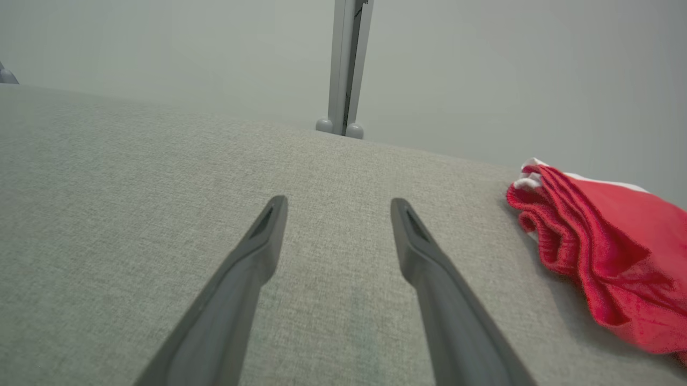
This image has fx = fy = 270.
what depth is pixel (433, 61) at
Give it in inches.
roughly 18.3 inches
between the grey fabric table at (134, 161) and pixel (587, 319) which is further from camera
the grey fabric table at (134, 161)
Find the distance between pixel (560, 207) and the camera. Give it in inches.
roughly 6.7 inches
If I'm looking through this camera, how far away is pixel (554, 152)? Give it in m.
roughly 0.513 metres
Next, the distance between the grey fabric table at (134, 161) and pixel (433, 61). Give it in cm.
roughly 46.9 centimetres
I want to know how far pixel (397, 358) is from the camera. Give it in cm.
roughly 12.4 centimetres
